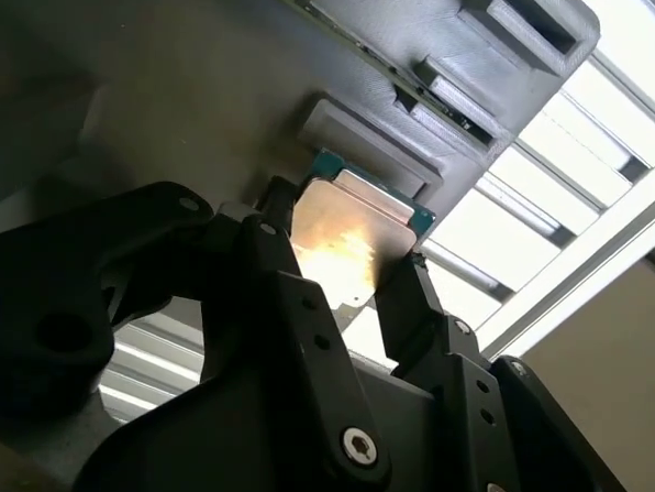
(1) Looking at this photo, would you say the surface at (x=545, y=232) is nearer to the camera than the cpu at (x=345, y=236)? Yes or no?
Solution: No.
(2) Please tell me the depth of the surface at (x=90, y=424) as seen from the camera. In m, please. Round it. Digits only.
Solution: 0.06
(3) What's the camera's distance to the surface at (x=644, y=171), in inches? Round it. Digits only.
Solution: 7
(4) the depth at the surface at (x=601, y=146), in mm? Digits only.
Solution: 182
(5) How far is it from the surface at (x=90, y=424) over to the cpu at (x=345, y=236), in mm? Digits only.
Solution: 97
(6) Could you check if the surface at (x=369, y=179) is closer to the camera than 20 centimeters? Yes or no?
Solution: Yes.
